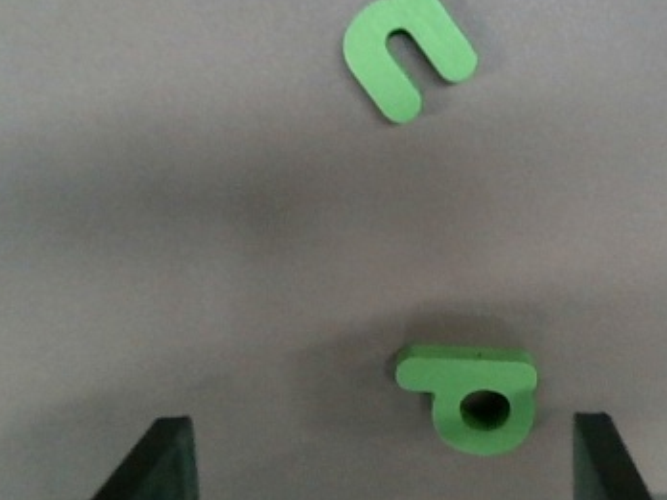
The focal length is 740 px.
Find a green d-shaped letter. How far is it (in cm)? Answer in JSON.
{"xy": [482, 387], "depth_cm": 16.8}
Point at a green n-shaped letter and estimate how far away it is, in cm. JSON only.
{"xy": [414, 10], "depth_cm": 15.1}
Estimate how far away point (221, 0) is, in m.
0.157
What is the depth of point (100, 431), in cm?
17.5
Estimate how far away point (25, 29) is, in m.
0.157
